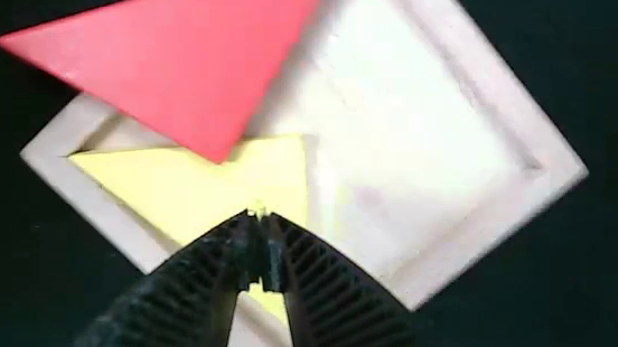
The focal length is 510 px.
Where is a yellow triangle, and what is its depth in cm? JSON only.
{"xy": [183, 193], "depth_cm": 15.6}
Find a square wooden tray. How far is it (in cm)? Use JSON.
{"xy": [437, 156], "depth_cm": 16.4}
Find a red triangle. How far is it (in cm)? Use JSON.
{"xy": [185, 56], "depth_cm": 13.6}
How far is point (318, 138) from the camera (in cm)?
16.0
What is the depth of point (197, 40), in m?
0.135
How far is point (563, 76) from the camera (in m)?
0.163
